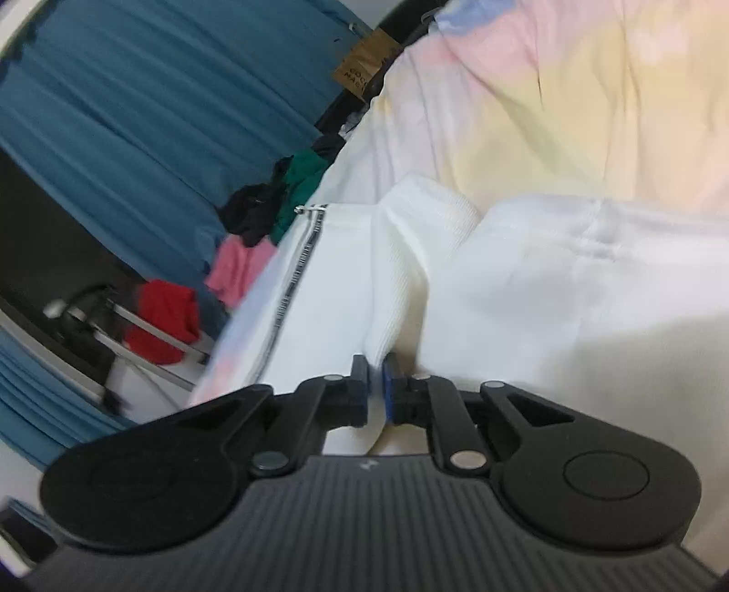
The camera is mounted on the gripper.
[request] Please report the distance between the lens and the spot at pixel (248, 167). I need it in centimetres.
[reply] approx. 122.0cm
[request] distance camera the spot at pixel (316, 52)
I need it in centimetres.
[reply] approx. 116.9cm
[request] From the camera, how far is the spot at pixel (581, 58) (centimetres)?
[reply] approx. 17.4cm
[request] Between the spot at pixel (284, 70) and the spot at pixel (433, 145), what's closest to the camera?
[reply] the spot at pixel (433, 145)
